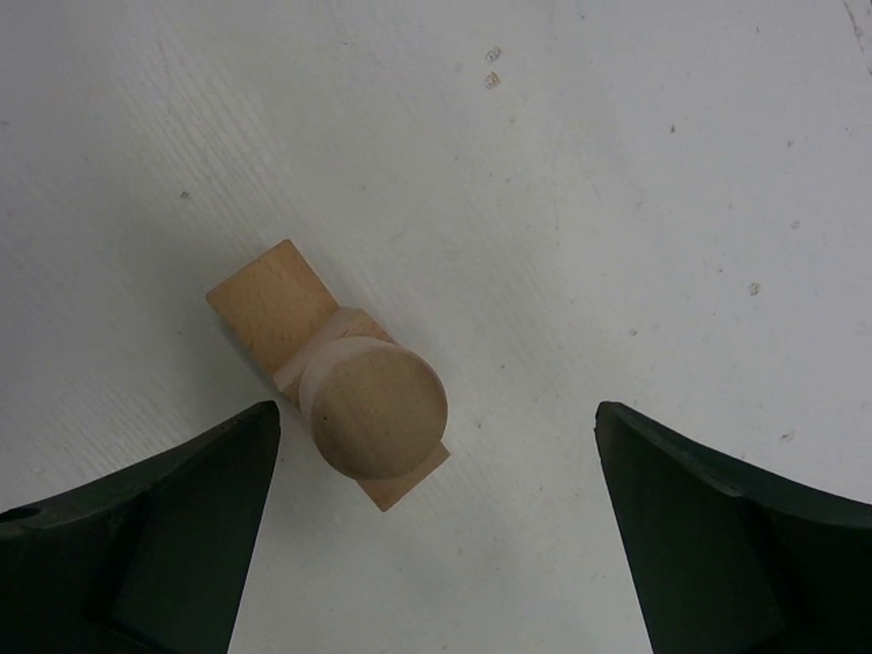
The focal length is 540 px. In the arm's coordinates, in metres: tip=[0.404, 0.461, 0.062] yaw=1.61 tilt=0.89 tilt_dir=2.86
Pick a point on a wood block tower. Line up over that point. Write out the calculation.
Wood block tower: at (341, 382)
Spot straight below the gripper: (380, 372)
Offset right in the picture ~ -0.034 m
Offset up in the picture ~ 0.011 m
Picture right, in the arm's axes = (cos(yaw), sin(yaw)) = (cos(1.61), sin(1.61)) = (-0.039, 0.999)
Picture up, in the arm's axes = (-sin(yaw), cos(yaw)) = (-0.999, -0.039)
Move = offset right * picture right + offset up * picture up = -0.034 * (-0.039, 0.999) + 0.011 * (-0.999, -0.039) = (-0.010, -0.034) m
Target = tip + move = (0.404, 0.461) + (-0.010, -0.034) = (0.394, 0.427) m
Length of the move = sqrt((-0.010)**2 + (-0.034)**2) = 0.035 m
Already lined up (within 0.02 m)? 0.035 >= 0.02, so no
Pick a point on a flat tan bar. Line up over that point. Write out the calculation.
Flat tan bar: at (273, 307)
Spot straight below the gripper: (380, 372)
Offset right in the picture ~ -0.042 m
Offset up in the picture ~ 0.026 m
Picture right, in the arm's axes = (cos(yaw), sin(yaw)) = (cos(1.61), sin(1.61)) = (-0.039, 0.999)
Picture up, in the arm's axes = (-sin(yaw), cos(yaw)) = (-0.999, -0.039)
Move = offset right * picture right + offset up * picture up = -0.042 * (-0.039, 0.999) + 0.026 * (-0.999, -0.039) = (-0.024, -0.043) m
Target = tip + move = (0.404, 0.461) + (-0.024, -0.043) = (0.380, 0.418) m
Length of the move = sqrt((-0.024)**2 + (-0.043)**2) = 0.049 m
Already lined up (within 0.02 m)? 0.049 >= 0.02, so no
